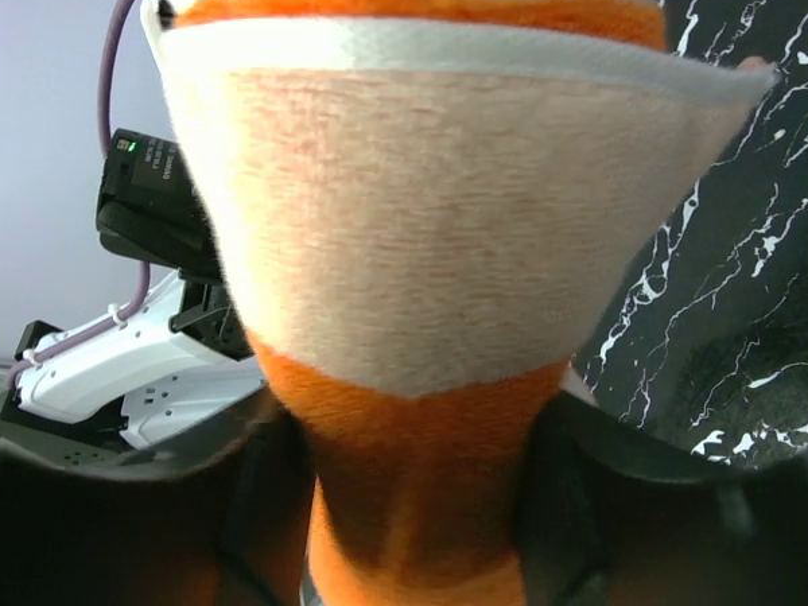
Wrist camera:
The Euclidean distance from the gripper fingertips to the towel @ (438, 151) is 3.5 inches.
